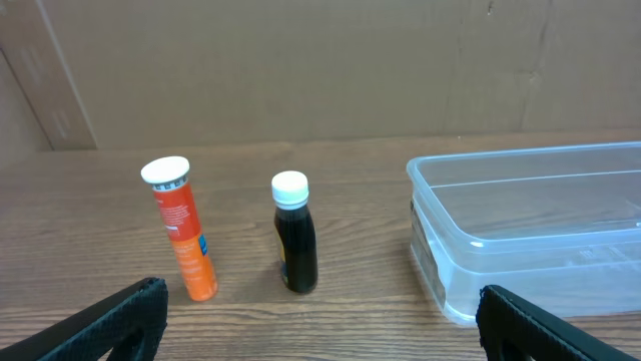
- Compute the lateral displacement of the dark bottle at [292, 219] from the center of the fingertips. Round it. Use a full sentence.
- The off-center distance of the dark bottle at [292, 219] from the gripper centerline is 2 centimeters to the left.
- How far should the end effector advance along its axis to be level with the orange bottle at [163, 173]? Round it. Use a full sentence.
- Depth-wise, along the approach, the orange bottle at [163, 173] lies in front of the fingers by 15 centimeters.
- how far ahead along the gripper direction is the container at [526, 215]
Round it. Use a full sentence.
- Moving straight along its axis, the tool tip reaches the level of the container at [526, 215] after 24 centimeters.
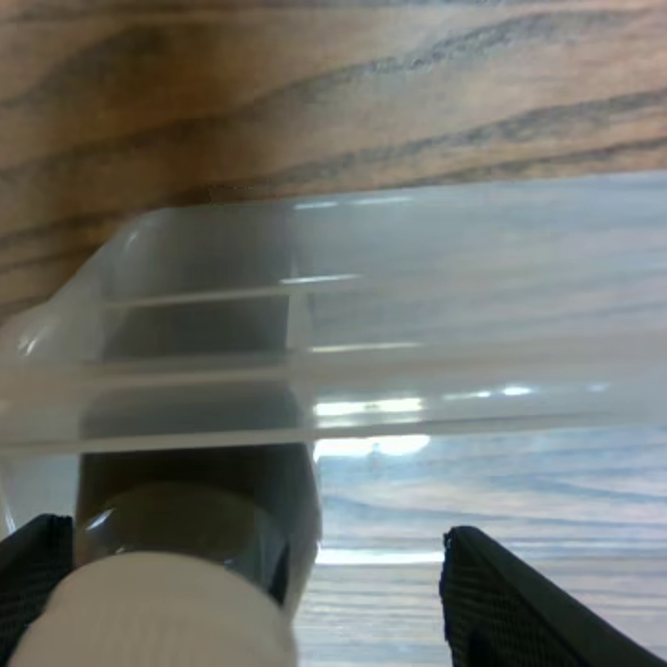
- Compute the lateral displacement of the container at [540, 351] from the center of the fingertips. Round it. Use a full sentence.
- The off-center distance of the container at [540, 351] from the gripper centerline is 7 centimeters to the right.
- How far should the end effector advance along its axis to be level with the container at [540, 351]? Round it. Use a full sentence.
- Depth-wise, along the approach, the container at [540, 351] lies in front of the fingers by 7 centimeters.
